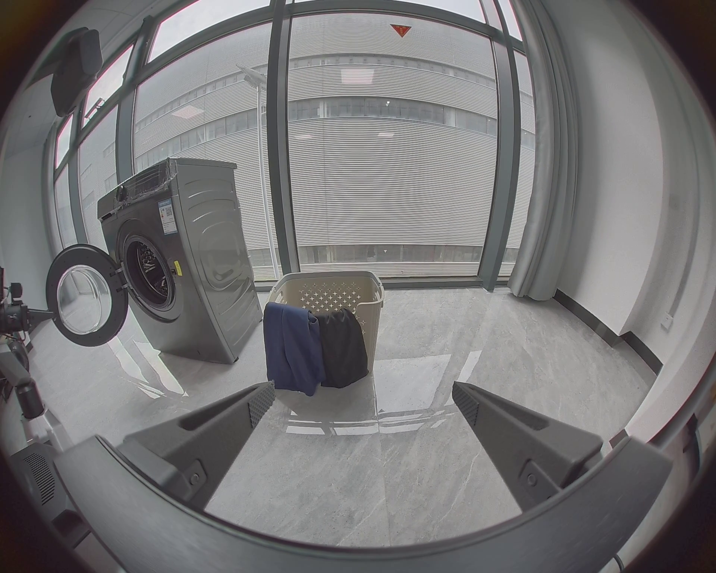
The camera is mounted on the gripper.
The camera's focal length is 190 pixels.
Input: What depth does the camera see pixel column 348, row 256 at (centimeters)?
Output: Maybe 137.9 centimeters.
Input: how far away is pixel column 349, row 145 from the camera in this shot
Answer in centimeters.
Output: 103.0 centimeters from the camera.
Input: Guess how far pixel column 233, row 194 is from the lens. Answer in centimeters.
Output: 73.7 centimeters from the camera.
Input: how far away is pixel column 233, row 194 from pixel column 324, row 197
Answer in centimeters.
Output: 58.3 centimeters or so.
Input: which one is more distant pixel column 495, row 192 or pixel column 248, row 127
Output: Pixel column 495, row 192 lies farther out.
Input: how far between pixel column 495, row 192 and pixel column 248, row 127
Answer in centimeters.
Output: roughly 174.0 centimeters
